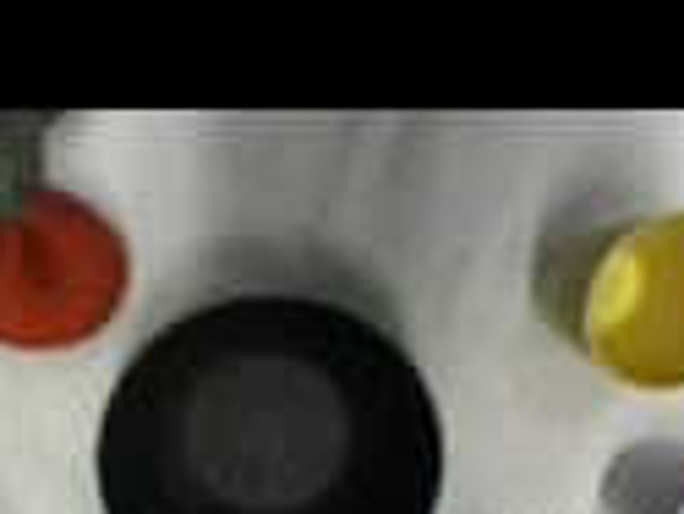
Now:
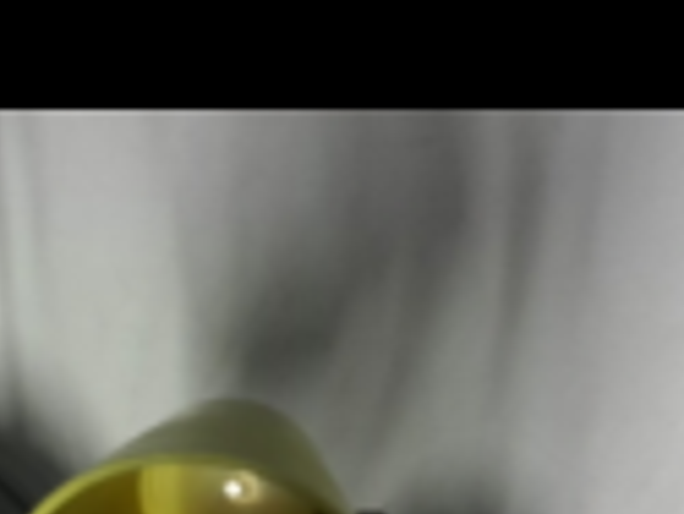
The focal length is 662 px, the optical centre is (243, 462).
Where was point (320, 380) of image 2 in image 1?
hidden
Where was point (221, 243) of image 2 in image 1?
[538, 184]
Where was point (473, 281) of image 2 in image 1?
out of view
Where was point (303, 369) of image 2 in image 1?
hidden
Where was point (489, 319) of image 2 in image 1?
out of view
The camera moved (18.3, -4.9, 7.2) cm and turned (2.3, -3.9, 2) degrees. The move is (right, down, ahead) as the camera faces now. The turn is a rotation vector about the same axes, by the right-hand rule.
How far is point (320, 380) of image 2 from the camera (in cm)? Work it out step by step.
Same point in image 1: hidden, so can't triangulate
Depth ~ 28.3 cm
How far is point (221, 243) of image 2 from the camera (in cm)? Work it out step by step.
Same point in image 1: (538, 184)
Lens distortion: small
Without the rotation = (538, 184) rotated by (-2.3, 3.9, -2) degrees = (579, 195)
Shift in x = 579 - 221 = 358 px
Pixels from centre = 579 - 243 = 336 px
Depth = (focal length * move right - pixels from centre * move ahead) / shift = (662 * 18.3 - 336 * 7.2) / 358 = (12114.6 - 2419.2) / 358 = 9695.4 / 358 = 27.1 cm
